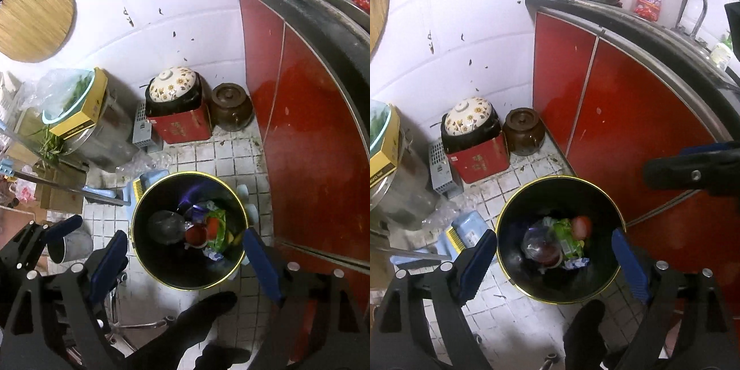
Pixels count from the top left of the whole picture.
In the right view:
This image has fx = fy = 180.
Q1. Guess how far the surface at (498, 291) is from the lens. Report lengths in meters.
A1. 0.659 m.

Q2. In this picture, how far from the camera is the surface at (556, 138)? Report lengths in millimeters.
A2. 820 mm.

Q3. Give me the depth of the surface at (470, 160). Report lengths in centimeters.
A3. 69.9 cm.

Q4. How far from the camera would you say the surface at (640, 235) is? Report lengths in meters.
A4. 0.503 m.

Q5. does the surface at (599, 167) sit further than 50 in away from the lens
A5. No.

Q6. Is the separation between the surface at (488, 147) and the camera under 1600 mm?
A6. Yes.

